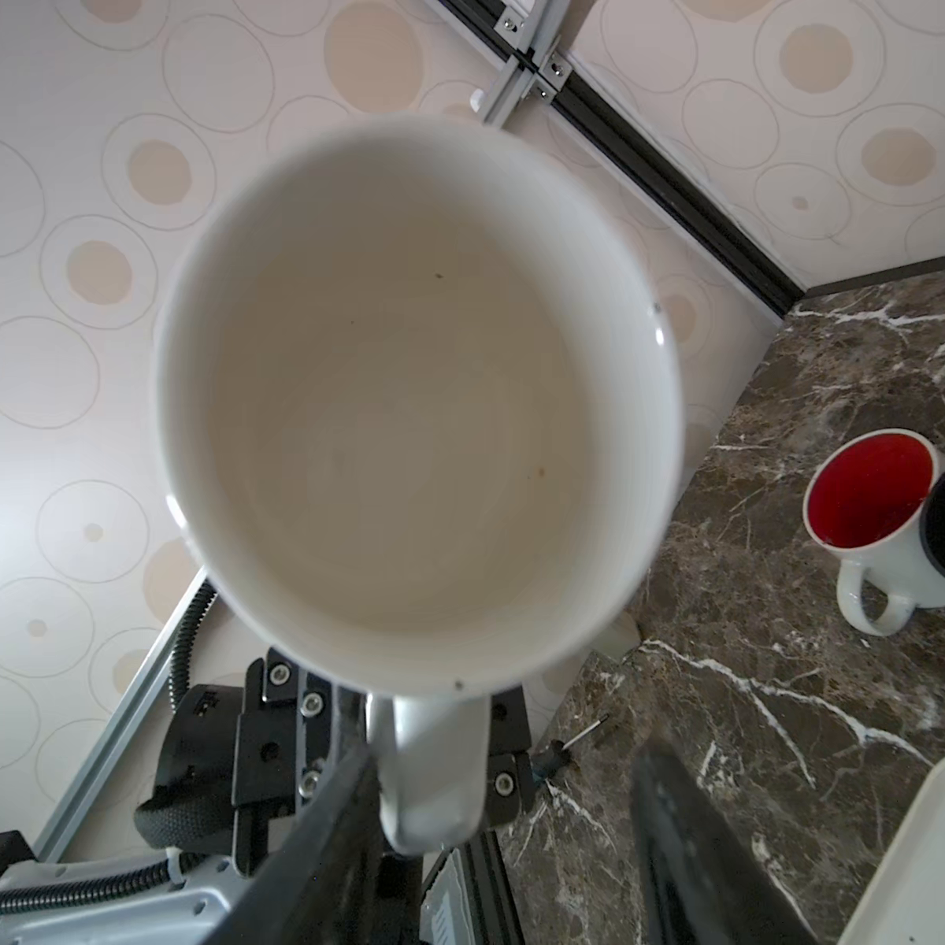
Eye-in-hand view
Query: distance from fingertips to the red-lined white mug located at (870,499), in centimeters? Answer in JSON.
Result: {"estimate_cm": 38.9}
